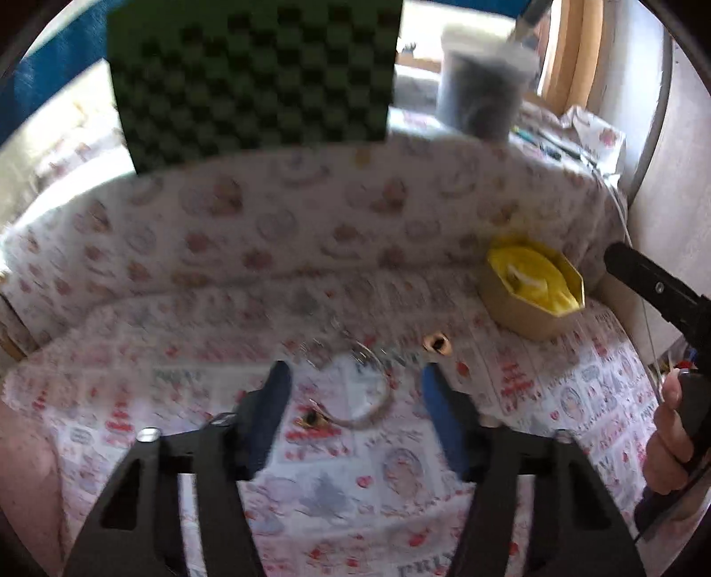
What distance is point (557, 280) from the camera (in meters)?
0.240

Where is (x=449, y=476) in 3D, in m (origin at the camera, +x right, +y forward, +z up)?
(0.066, 0.150, -0.124)

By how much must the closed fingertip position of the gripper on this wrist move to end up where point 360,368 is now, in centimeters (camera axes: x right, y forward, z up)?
(0.5, 7.5, -2.1)

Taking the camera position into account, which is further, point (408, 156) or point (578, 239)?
point (578, 239)

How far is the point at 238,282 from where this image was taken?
0.817 feet

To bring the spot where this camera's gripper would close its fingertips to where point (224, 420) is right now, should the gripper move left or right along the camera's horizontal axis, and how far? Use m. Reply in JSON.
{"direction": "left", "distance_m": 0.041}

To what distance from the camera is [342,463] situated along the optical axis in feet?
0.515

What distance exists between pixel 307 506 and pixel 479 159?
0.942 feet

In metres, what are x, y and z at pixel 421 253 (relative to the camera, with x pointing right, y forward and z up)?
(0.068, 0.269, 0.044)

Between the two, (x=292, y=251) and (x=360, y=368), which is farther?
(x=292, y=251)

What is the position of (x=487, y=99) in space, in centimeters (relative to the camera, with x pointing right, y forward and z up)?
(11.1, 16.3, 16.4)

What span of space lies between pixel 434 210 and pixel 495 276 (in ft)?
0.272

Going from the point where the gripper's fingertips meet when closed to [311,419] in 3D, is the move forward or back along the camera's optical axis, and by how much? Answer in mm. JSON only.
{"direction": "forward", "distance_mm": 46}

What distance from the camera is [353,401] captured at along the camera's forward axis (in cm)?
18.8

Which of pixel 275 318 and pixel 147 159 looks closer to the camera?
pixel 147 159

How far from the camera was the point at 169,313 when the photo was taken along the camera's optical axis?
22.0 centimetres

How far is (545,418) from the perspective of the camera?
174mm

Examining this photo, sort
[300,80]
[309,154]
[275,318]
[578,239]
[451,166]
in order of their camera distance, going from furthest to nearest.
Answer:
1. [578,239]
2. [275,318]
3. [451,166]
4. [309,154]
5. [300,80]

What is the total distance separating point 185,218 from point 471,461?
234mm

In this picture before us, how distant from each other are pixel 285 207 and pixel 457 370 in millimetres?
190

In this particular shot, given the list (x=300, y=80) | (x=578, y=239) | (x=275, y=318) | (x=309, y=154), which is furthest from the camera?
(x=578, y=239)

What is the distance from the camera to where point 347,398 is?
0.620 feet

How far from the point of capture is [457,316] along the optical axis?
0.799 feet

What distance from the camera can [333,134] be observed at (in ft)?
0.469

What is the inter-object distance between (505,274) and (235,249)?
251mm

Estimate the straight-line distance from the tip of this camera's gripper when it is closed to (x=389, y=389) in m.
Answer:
0.078

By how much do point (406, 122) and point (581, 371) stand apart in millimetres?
291
